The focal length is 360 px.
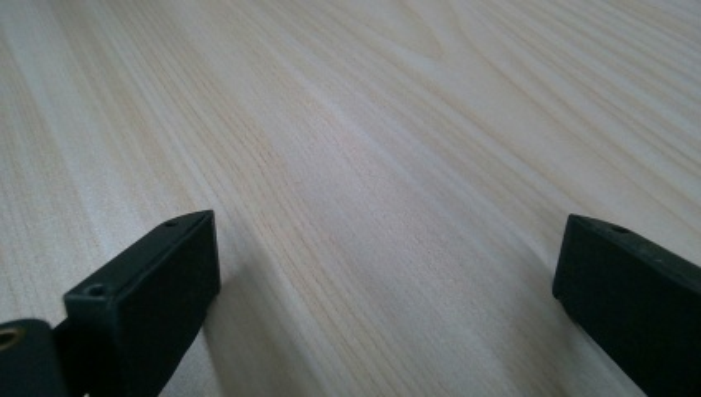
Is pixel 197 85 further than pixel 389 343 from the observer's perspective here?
Yes

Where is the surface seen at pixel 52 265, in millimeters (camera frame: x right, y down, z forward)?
(-85, 19, 102)

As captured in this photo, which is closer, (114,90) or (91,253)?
(91,253)

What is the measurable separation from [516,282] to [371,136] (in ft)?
0.206

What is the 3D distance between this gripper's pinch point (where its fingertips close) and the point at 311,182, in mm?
24

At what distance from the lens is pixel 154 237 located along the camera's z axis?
0.065 metres

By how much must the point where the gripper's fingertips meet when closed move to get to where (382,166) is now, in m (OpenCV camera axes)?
(0.002, -0.017, 0.004)

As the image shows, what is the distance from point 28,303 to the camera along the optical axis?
0.097 meters

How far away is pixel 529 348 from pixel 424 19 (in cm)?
12.8

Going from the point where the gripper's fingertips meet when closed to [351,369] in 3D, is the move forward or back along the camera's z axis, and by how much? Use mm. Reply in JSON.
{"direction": "back", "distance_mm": 24}

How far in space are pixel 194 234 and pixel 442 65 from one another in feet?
0.363

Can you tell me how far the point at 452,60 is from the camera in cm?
13.8

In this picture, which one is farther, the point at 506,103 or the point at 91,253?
the point at 506,103

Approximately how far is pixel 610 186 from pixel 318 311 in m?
0.098

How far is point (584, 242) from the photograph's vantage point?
0.077 metres

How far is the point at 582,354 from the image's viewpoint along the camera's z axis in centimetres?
9.0

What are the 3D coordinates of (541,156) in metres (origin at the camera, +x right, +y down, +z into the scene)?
(0.063, -0.014, 0.118)

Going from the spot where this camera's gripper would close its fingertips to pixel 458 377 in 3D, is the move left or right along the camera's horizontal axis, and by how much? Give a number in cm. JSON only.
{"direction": "right", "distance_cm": 1.8}

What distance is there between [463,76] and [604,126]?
0.167ft

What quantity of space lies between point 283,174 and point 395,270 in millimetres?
46

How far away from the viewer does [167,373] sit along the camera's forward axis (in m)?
0.062

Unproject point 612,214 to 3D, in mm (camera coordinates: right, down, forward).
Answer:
(80, 5, 108)

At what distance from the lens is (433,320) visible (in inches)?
3.70

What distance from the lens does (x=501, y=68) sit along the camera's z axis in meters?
0.136

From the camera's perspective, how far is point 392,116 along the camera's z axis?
0.125 metres
